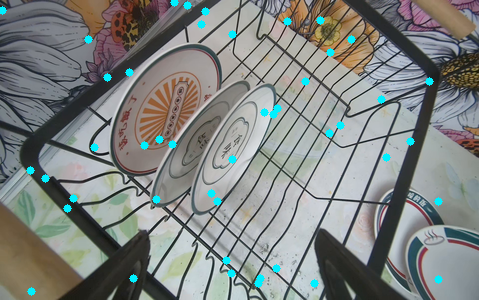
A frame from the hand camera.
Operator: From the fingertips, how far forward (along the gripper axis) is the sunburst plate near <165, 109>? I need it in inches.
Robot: 6 inches.
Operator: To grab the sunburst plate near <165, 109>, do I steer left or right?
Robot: Left.
